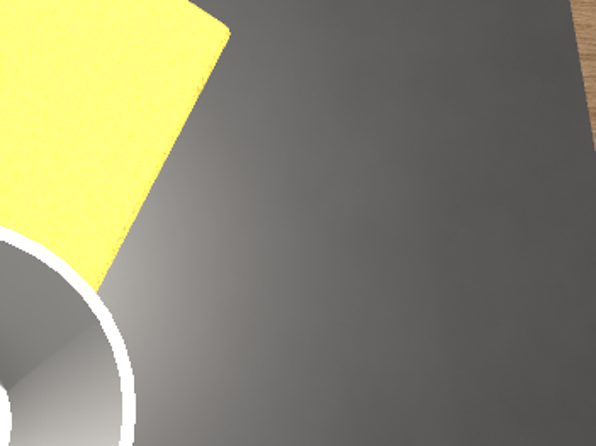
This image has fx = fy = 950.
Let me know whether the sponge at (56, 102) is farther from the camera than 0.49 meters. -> no
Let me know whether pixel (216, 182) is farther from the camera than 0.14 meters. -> yes
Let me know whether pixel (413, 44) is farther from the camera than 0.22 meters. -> yes
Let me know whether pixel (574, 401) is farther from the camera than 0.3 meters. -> yes
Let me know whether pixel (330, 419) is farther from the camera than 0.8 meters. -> no
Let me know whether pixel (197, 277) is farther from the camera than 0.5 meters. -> no
